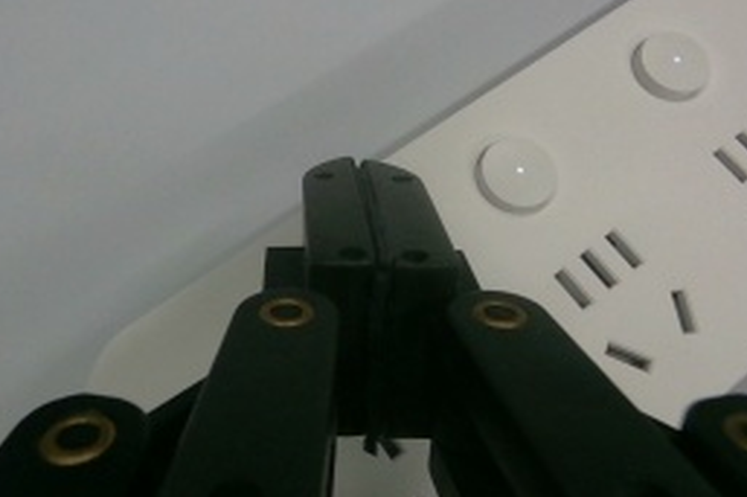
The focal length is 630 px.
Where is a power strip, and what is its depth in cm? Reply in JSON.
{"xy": [675, 181], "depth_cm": 11.8}
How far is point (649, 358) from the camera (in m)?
0.106
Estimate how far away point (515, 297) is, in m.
0.079
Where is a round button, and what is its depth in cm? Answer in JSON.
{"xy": [515, 175], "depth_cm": 11.5}
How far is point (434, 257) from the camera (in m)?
0.082
